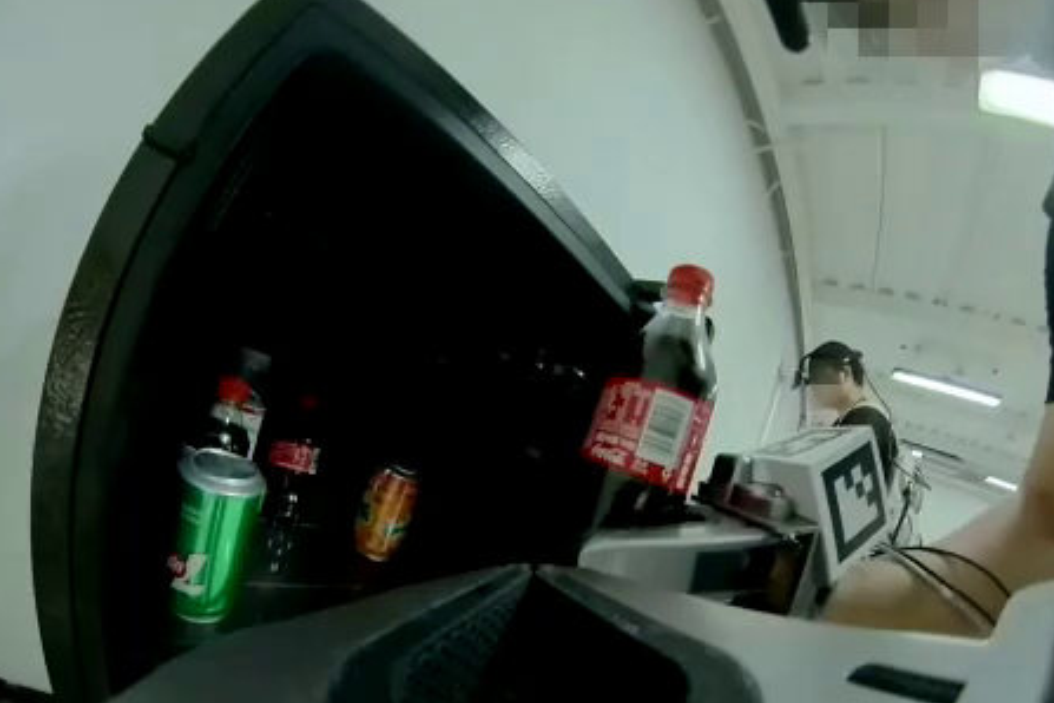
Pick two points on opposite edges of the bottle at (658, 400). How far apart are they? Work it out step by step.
Physical size ~ 5.4 cm
Edges: (607, 386), (709, 414)
Size in the image = sqrt((709 - 607)**2 + (414 - 386)**2) = 106 px
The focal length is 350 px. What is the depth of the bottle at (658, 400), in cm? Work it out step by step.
Distance = focal length * physical size / size in the image = 350 * 5.4 / 106 = 17.8 cm
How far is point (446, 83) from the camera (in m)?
0.141
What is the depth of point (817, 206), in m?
1.674
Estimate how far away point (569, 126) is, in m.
0.663
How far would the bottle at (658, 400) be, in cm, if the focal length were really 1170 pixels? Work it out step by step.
Distance = focal length * physical size / size in the image = 1170 * 5.4 / 106 = 59.6 cm
